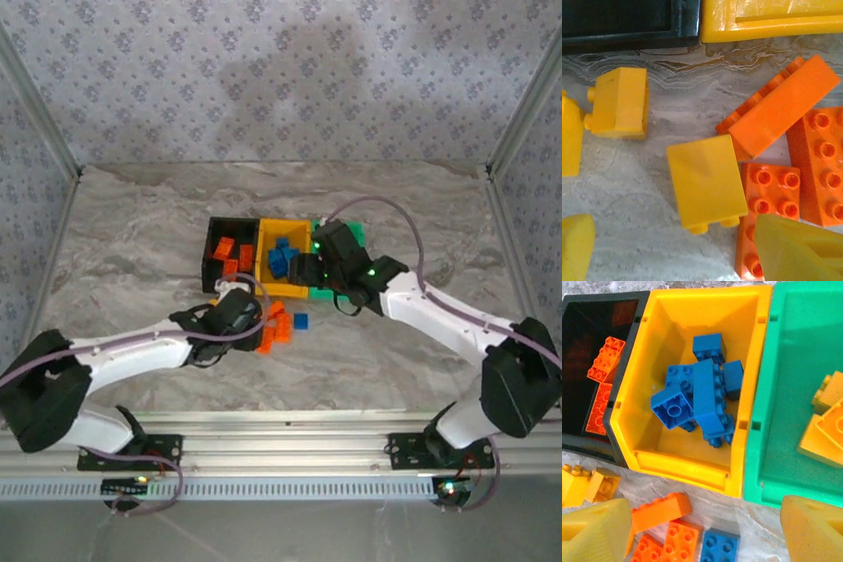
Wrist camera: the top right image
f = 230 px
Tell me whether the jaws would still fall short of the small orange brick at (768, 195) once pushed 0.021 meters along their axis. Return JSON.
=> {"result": true}
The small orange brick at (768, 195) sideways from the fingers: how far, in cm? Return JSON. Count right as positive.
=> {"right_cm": 5.3}
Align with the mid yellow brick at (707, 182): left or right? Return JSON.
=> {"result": "right"}
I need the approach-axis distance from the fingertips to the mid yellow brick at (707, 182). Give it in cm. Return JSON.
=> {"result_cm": 1.9}
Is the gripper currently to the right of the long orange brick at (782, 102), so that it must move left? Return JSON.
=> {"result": false}
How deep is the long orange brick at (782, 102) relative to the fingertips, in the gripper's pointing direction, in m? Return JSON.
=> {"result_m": 0.042}
